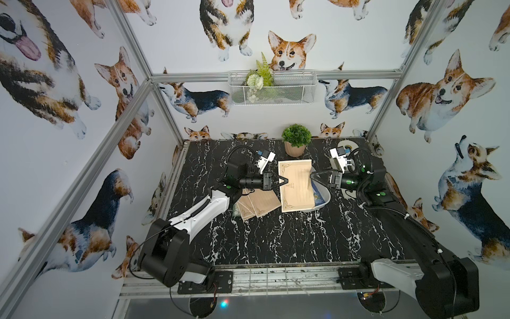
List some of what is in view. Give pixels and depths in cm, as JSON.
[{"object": "artificial fern and flower", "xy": [255, 80], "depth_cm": 83.7}]
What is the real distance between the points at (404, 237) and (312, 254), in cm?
41.1
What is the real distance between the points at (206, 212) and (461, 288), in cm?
58.4
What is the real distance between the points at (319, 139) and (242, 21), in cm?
76.6
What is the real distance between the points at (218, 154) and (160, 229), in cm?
76.2
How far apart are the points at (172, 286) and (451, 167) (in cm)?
97.3
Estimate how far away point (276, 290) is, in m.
0.741
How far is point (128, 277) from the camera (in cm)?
77.4
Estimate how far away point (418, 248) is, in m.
0.458
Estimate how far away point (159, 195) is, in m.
1.028
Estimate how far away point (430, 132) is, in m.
0.823
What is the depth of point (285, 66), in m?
0.931
